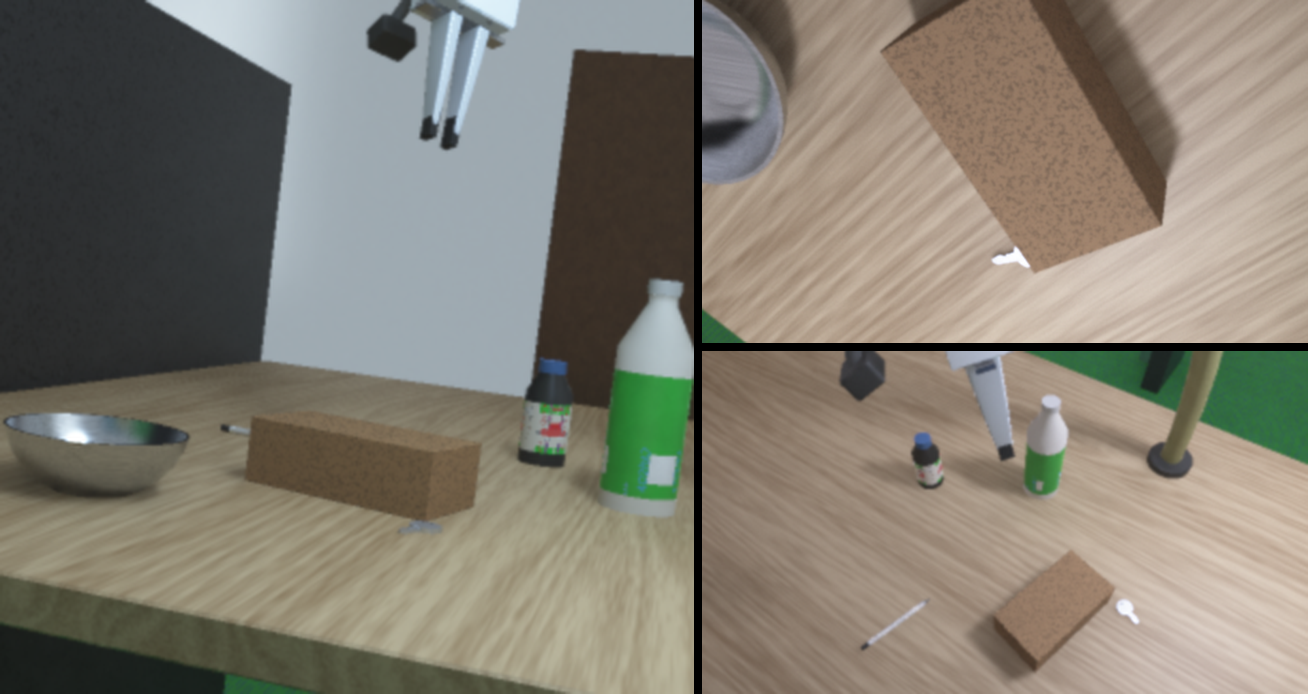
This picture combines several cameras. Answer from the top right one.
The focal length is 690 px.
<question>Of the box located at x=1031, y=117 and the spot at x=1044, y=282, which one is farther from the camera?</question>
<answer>the spot at x=1044, y=282</answer>
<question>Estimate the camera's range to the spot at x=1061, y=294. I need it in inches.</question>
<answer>20.9in</answer>
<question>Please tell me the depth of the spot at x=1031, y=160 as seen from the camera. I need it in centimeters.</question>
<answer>41.4cm</answer>
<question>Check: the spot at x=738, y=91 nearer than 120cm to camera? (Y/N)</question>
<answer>Y</answer>
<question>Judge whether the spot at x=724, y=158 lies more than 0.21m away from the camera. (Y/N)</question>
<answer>Y</answer>
